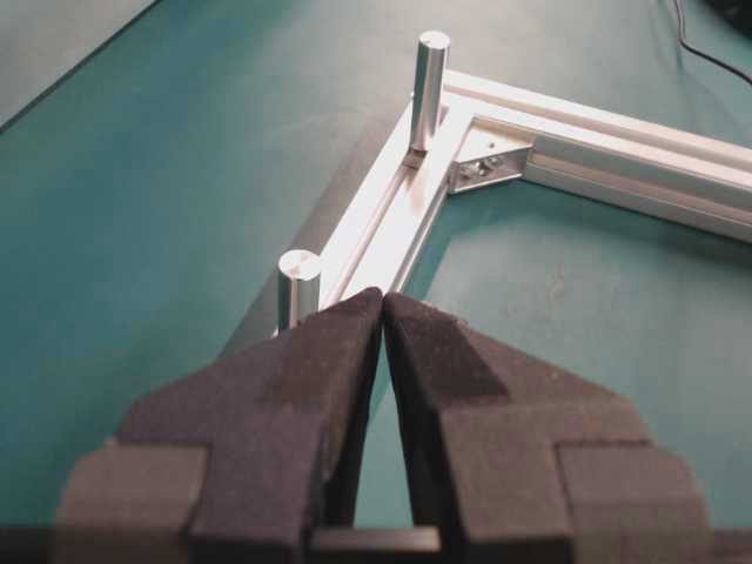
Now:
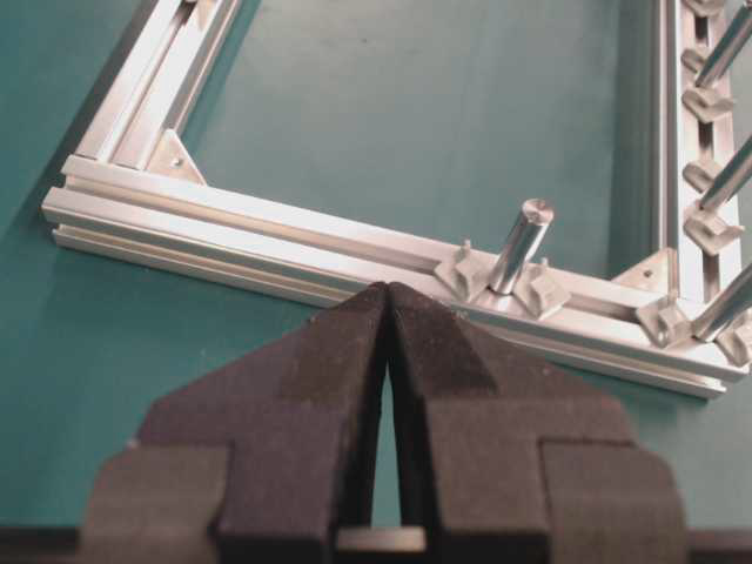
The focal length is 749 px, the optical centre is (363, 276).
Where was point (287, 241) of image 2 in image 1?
out of view
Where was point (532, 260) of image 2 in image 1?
out of view
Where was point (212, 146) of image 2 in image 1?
out of view
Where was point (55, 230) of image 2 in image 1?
out of view
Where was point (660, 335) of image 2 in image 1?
out of view
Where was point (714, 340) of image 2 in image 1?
out of view
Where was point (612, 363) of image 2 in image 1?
out of view
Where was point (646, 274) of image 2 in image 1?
out of view
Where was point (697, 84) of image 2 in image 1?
out of view
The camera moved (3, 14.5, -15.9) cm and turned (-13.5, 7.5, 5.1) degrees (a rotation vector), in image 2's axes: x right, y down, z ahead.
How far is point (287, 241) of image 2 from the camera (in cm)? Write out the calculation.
Match in image 1: out of view, so can't triangulate
Estimated depth: about 33.5 cm
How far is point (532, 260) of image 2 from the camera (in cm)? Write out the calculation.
Match in image 1: out of view, so can't triangulate
Estimated depth: about 36.3 cm
